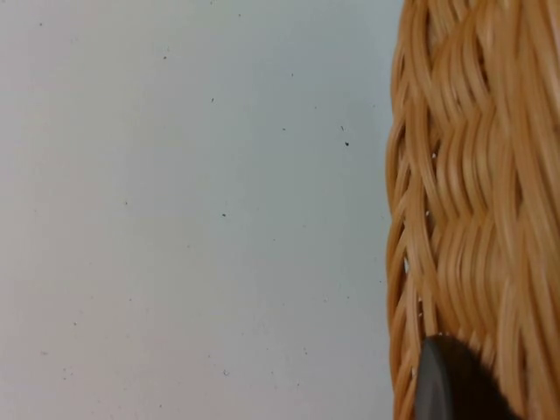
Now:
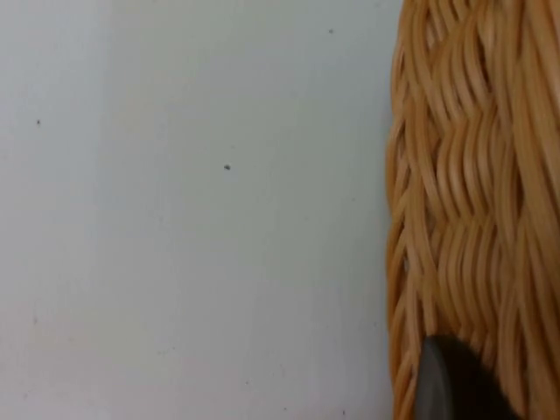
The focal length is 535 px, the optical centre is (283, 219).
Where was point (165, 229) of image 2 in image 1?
[190, 248]
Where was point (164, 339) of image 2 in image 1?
[194, 306]
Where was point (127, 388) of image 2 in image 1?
[176, 331]
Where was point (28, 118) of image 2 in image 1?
[118, 199]
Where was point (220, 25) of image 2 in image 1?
[214, 135]
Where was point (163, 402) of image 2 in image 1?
[195, 339]
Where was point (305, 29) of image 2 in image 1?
[266, 127]
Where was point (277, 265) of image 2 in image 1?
[257, 265]
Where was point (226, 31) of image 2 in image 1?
[217, 137]
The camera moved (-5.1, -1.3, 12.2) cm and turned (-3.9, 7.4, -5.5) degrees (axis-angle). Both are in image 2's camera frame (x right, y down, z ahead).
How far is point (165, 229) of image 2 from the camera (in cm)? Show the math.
In image 1: (190, 248)
Lens distortion: small
Without the rotation = (190, 248) rotated by (3.9, -7.4, 5.5) degrees = (116, 199)
Parallax in x = 116 − 165 = -49 px
Pixels from centre = 116 − 283 = -167 px
Depth = (focal length × move right − pixels from centre × move ahead) ÷ parallax = (535 × (-5.1) − (-167) × 12.2) ÷ (-49) = (-2728.5 − (-2037.4)) ÷ (-49) = -691.1 ÷ (-49) = 14.1 cm
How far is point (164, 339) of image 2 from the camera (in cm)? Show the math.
In image 1: (194, 306)
Lens distortion: small
Without the rotation = (194, 306) rotated by (3.9, -7.4, 5.5) degrees = (116, 259)
Parallax in y = 259 − 339 = -80 px
Pixels from centre = 259 − 219 = 40 px
Depth = (focal length × move down − pixels from centre × move ahead) ÷ parallax = (535 × (-1.3) − 40 × 12.2) ÷ (-80) = (-695.5 − 488) ÷ (-80) = -1183.5 ÷ (-80) = 14.8 cm
